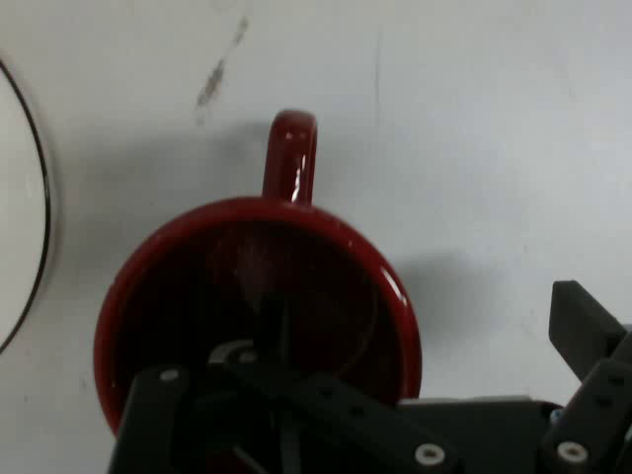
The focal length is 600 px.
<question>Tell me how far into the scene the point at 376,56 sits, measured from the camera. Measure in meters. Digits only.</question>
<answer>0.249</answer>
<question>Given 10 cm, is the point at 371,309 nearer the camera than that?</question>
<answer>No</answer>
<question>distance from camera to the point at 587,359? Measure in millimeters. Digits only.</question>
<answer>158</answer>
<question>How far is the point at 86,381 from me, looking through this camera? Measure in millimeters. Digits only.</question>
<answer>269</answer>
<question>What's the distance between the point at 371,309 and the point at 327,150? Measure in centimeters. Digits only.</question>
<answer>7.9</answer>
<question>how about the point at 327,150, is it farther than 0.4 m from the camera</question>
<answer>No</answer>
